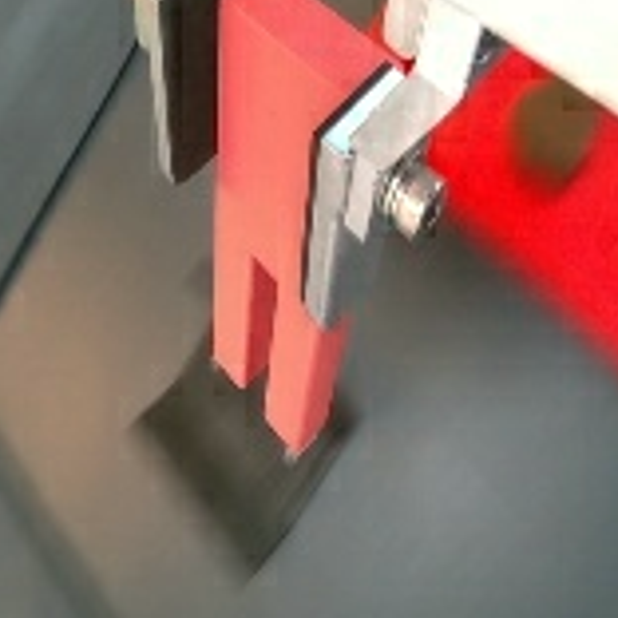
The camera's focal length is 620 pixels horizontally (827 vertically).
[request] Find the distance between the surface at (433, 481) and the camera.
A: 42.2 centimeters B: 67.3 centimeters
[reply] A
[request] Camera distance of the surface at (124, 568)?
A: 78.8 centimeters B: 47.2 centimeters C: 28.3 centimeters
[reply] B
[request] What's the camera depth reading for the surface at (437, 168)?
A: 56.5 centimeters B: 38.4 centimeters
[reply] B
[request] what depth is the surface at (580, 318) at
A: 21.0 centimeters B: 39.5 centimeters
[reply] B
[request] Work out how far the surface at (413, 441) is from the camera's viewpoint.
A: 27.6 centimeters B: 42.6 centimeters
[reply] B
[request] Depth to the surface at (85, 481), please.
A: 48.5 centimeters B: 106.2 centimeters C: 157.1 centimeters D: 71.8 centimeters
[reply] A
[request] camera to the surface at (572, 580) distance pls
A: 70.6 centimeters B: 39.8 centimeters C: 22.5 centimeters
[reply] B
